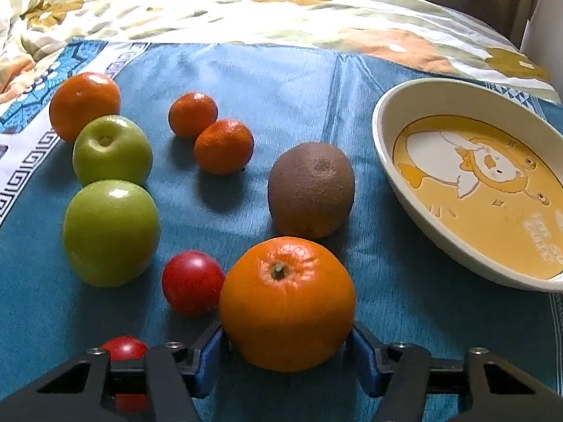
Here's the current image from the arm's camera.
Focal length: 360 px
the big orange at (287,299) width - 2.0 in.
camera range to the big orange at (287,299) - 4.7 in.
the kiwi at (311,190) observed depth - 7.2 in.
